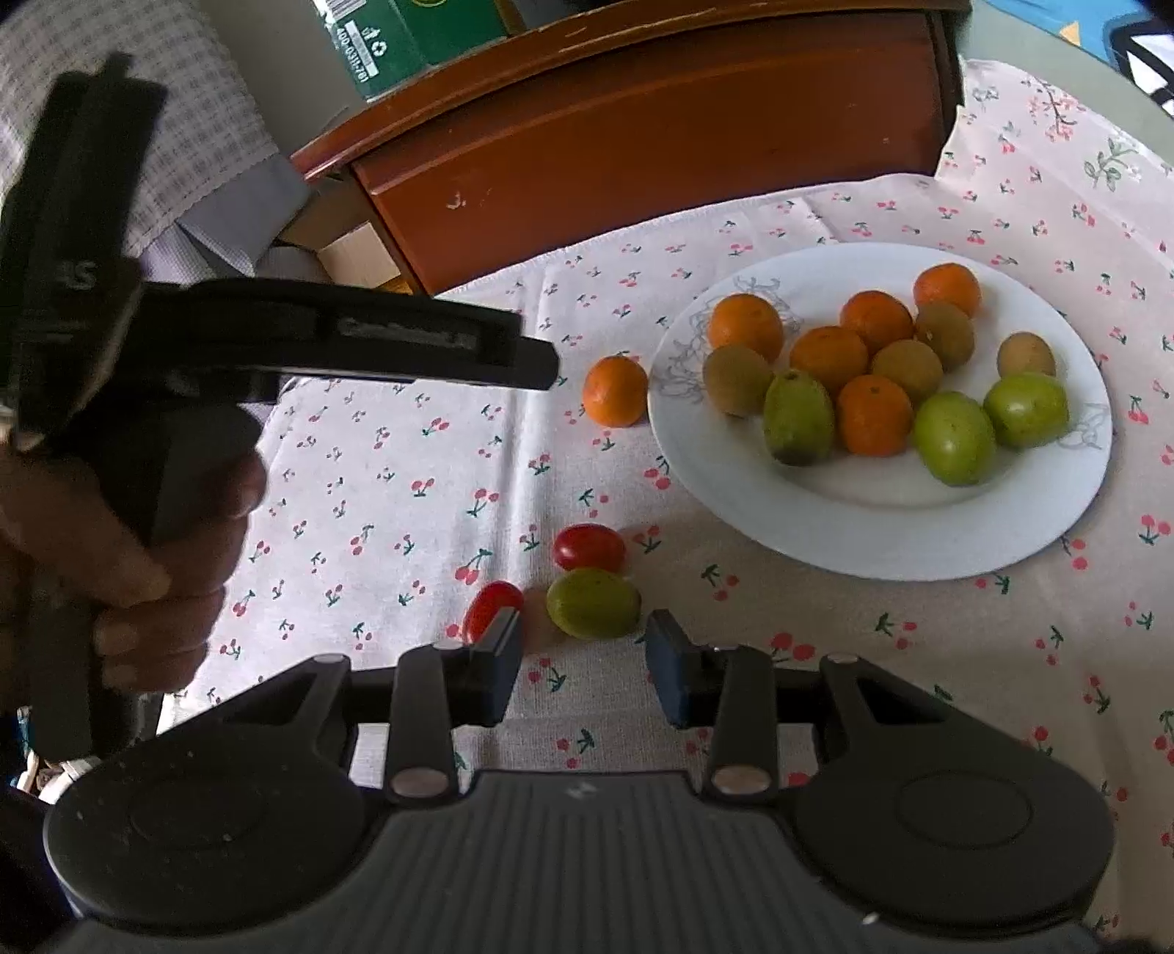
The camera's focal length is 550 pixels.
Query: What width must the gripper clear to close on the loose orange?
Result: The real-world width of the loose orange is close to 2.8 centimetres.
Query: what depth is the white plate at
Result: From the lens, the white plate is about 15.3 centimetres away.
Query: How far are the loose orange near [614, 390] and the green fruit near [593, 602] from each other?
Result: Straight-line distance, the loose orange to the green fruit: 9.7 centimetres.
